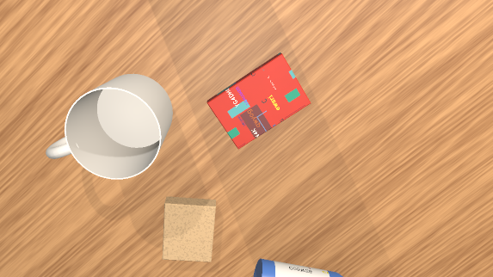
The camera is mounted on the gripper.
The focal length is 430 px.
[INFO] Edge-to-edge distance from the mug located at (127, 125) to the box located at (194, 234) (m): 0.060
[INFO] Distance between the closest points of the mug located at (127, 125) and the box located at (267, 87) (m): 0.037
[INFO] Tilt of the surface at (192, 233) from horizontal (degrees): 0
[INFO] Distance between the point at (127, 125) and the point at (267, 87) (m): 0.148
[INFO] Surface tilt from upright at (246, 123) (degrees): 90
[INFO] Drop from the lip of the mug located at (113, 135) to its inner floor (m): 0.094
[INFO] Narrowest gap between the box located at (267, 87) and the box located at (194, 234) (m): 0.067
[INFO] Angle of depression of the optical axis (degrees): 75
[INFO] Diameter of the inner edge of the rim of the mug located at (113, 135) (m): 0.075
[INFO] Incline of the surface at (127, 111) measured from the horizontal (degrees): 0
